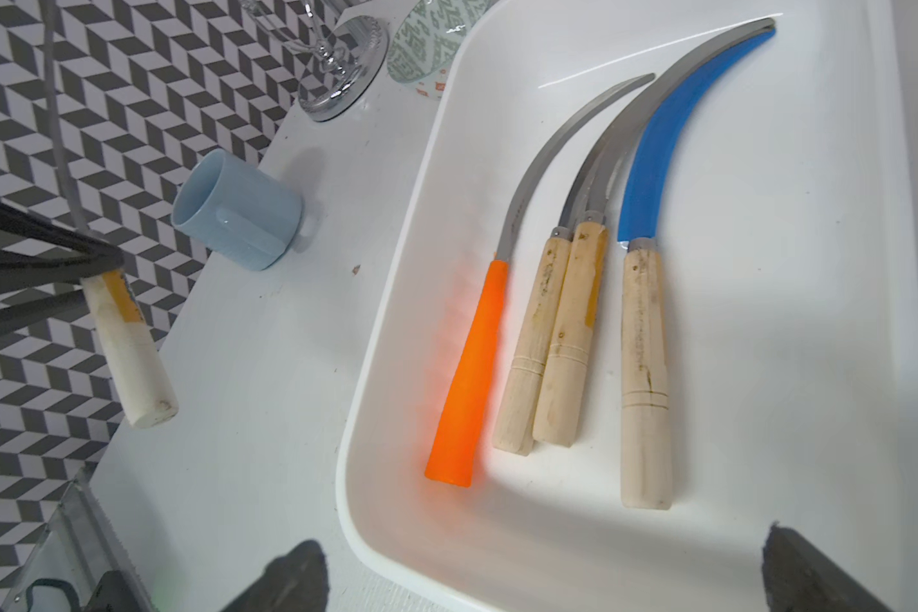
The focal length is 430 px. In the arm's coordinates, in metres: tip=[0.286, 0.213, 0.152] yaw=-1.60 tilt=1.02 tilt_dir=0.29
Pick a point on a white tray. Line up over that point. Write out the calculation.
White tray: pixel (633, 592)
Going straight down, the gripper lands at: (649, 554)
Gap right in the picture ~ -0.007 m
Gap up in the picture ~ -0.013 m
Picture right, in the arm's axes = (cos(yaw), sin(yaw)) = (cos(-1.60), sin(-1.60)) = (-0.029, -1.000)
Picture up, in the arm's axes = (-sin(yaw), cos(yaw)) = (1.000, -0.029)
Move = gap right * picture right + gap up * picture up = -0.007 * (-0.029, -1.000) + (-0.013) * (1.000, -0.029) = (-0.013, 0.007) m
New position = tip + move = (0.286, 0.213) + (-0.013, 0.007) = (0.273, 0.220) m
Length of the move = sqrt((-0.013)**2 + 0.007**2) = 0.015 m
Lined up already (within 0.02 m)? 0.015 < 0.02, so yes
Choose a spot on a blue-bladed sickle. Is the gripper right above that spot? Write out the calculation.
Blue-bladed sickle: pixel (646, 471)
Going straight down, the gripper lands at: (649, 554)
Gap right in the picture ~ 0.007 m
Gap up in the picture ~ 0.031 m
Picture right, in the arm's axes = (cos(yaw), sin(yaw)) = (cos(-1.60), sin(-1.60)) = (-0.029, -1.000)
Picture up, in the arm's axes = (-sin(yaw), cos(yaw)) = (1.000, -0.029)
Move = gap right * picture right + gap up * picture up = 0.007 * (-0.029, -1.000) + 0.031 * (1.000, -0.029) = (0.031, -0.008) m
New position = tip + move = (0.286, 0.213) + (0.031, -0.008) = (0.317, 0.205) m
Length of the move = sqrt(0.031**2 + (-0.008)**2) = 0.032 m
Lined up (within 0.02 m)? 0.032 >= 0.02, so no
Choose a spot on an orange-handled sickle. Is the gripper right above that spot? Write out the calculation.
Orange-handled sickle: pixel (457, 436)
Going straight down, the gripper lands at: (649, 554)
Gap right in the picture ~ -0.104 m
Gap up in the picture ~ 0.057 m
Picture right, in the arm's axes = (cos(yaw), sin(yaw)) = (cos(-1.60), sin(-1.60)) = (-0.029, -1.000)
Picture up, in the arm's axes = (-sin(yaw), cos(yaw)) = (1.000, -0.029)
Move = gap right * picture right + gap up * picture up = -0.104 * (-0.029, -1.000) + 0.057 * (1.000, -0.029) = (0.060, 0.102) m
New position = tip + move = (0.286, 0.213) + (0.060, 0.102) = (0.346, 0.315) m
Length of the move = sqrt(0.060**2 + 0.102**2) = 0.118 m
Lined up (within 0.02 m)? 0.118 >= 0.02, so no
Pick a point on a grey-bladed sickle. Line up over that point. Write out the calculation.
Grey-bladed sickle: pixel (611, 95)
Going straight down, the gripper lands at: (649, 554)
Gap right in the picture ~ 0.012 m (measured parallel to the ground, though from here the point appears left of the landing spot)
Gap up in the picture ~ 0.278 m
Picture right, in the arm's axes = (cos(yaw), sin(yaw)) = (cos(-1.60), sin(-1.60)) = (-0.029, -1.000)
Picture up, in the arm's axes = (-sin(yaw), cos(yaw)) = (1.000, -0.029)
Move = gap right * picture right + gap up * picture up = 0.012 * (-0.029, -1.000) + 0.278 * (1.000, -0.029) = (0.278, -0.020) m
New position = tip + move = (0.286, 0.213) + (0.278, -0.020) = (0.564, 0.193) m
Length of the move = sqrt(0.278**2 + (-0.020)**2) = 0.279 m
Lined up already (within 0.02 m)? 0.279 >= 0.02, so no
